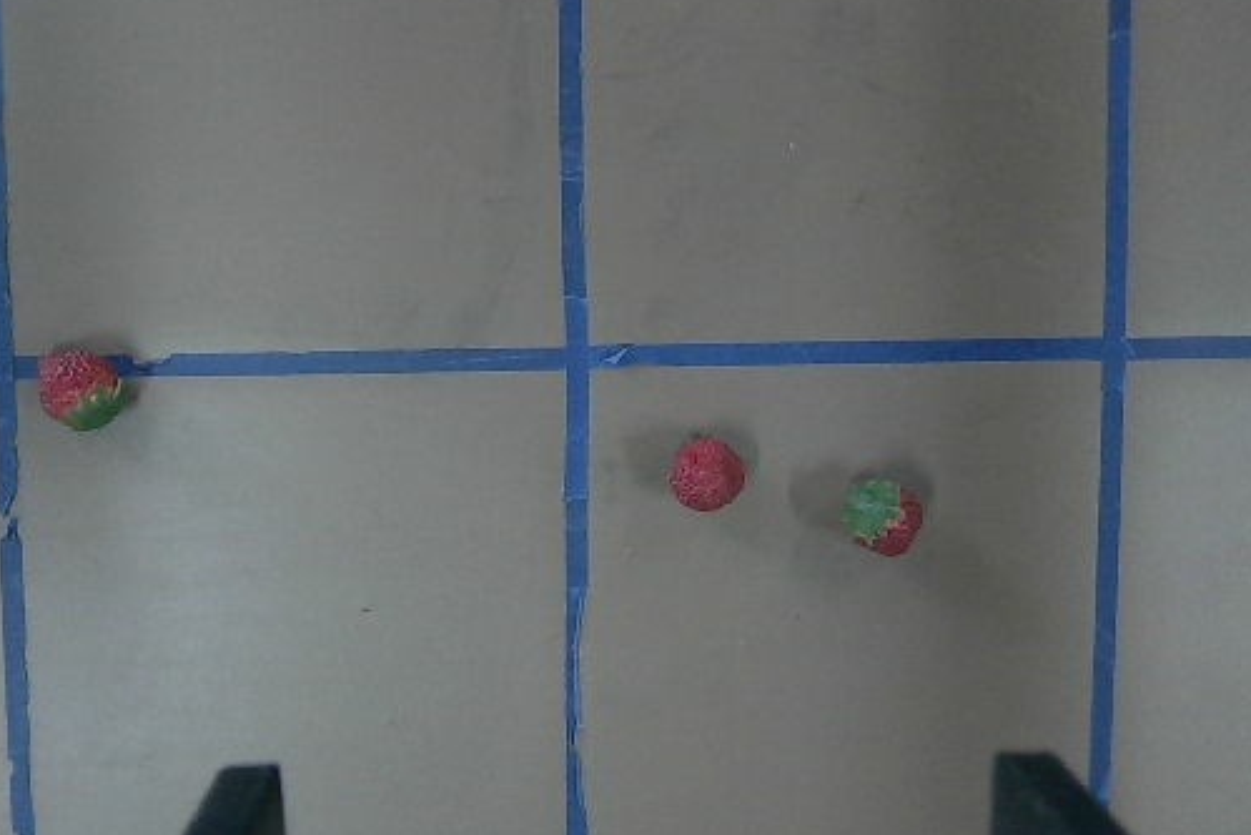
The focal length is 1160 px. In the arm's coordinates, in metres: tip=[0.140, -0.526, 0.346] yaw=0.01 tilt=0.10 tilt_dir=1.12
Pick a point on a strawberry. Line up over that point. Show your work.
Strawberry: pixel (83, 389)
Where the gripper would land: (545, 489)
Error right in the image ≈ -0.186 m
Error up in the image ≈ 0.049 m
Image right, in the arm's axes = (cos(yaw), sin(yaw)) = (cos(0.01), sin(0.01)) = (1.000, 0.010)
Image up, in the arm's axes = (-sin(yaw), cos(yaw)) = (-0.010, 1.000)
Move = error right × image right + error up × image up = -0.186 × (1.000, 0.010) + 0.049 × (-0.010, 1.000) = (-0.186, 0.047) m
Goal = tip + move = (0.140, -0.526) + (-0.186, 0.047) = (-0.046, -0.479) m
Length of the move = √((-0.186)² + 0.047²) = 0.192 m
Lined up before the move (within 0.02 m)? 0.192 ≥ 0.02, so no
